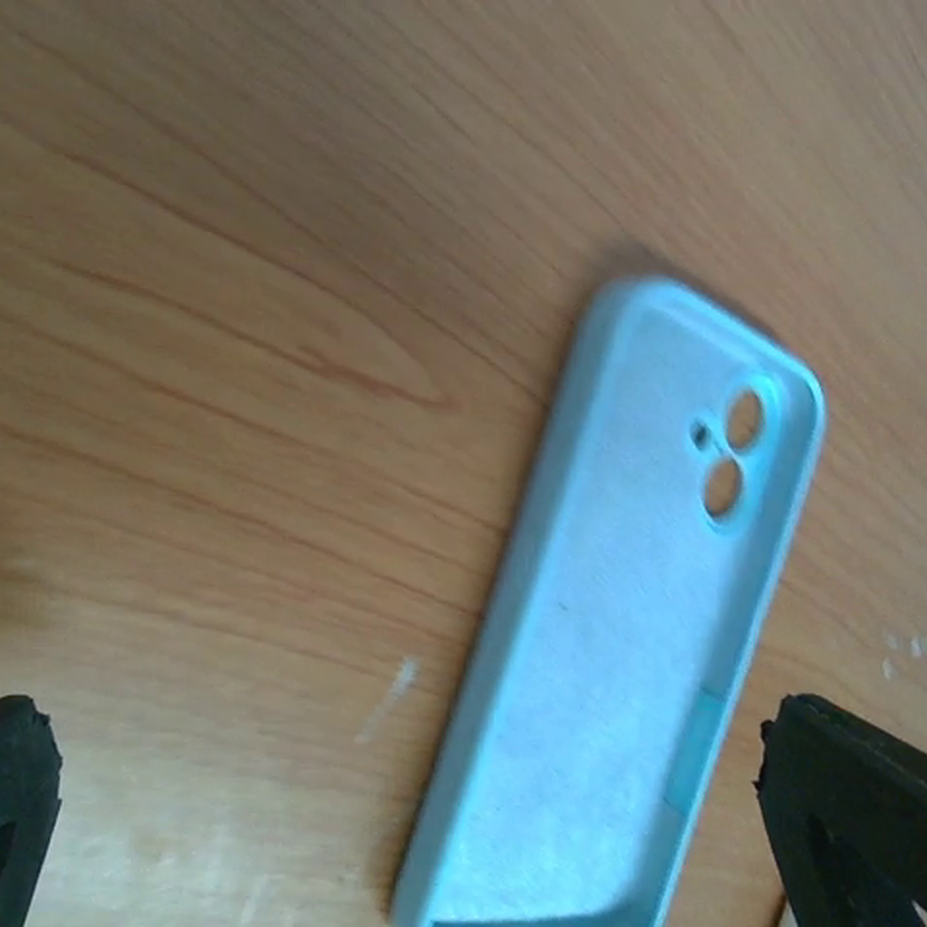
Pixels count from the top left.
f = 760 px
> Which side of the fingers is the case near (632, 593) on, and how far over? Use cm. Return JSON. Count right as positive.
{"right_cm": 5.2}
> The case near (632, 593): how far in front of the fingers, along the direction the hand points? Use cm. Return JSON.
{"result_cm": 7.4}
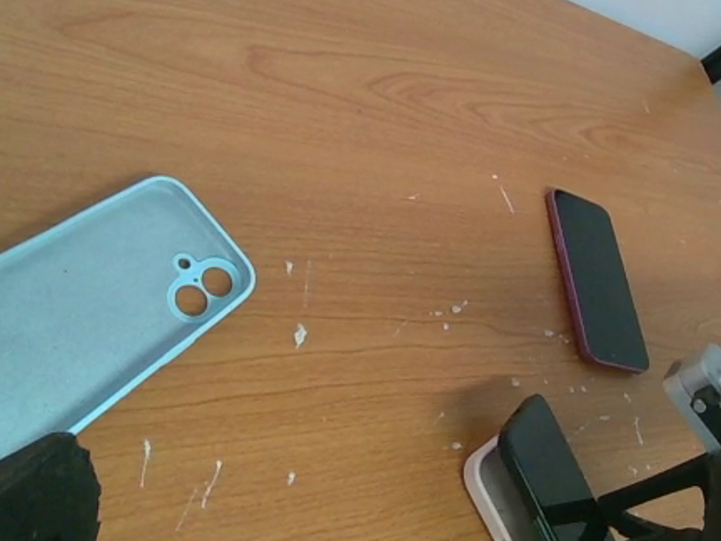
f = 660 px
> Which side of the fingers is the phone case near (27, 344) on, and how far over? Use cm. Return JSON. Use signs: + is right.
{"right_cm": -15.0}
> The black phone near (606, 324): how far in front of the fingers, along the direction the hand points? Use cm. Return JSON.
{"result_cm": 33.7}
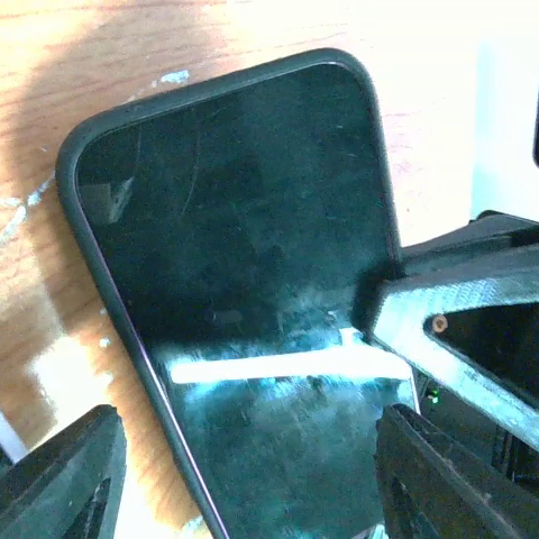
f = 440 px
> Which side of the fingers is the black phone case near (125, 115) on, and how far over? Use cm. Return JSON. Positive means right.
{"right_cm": -2.5}
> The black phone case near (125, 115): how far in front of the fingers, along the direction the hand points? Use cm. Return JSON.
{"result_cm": 1.9}
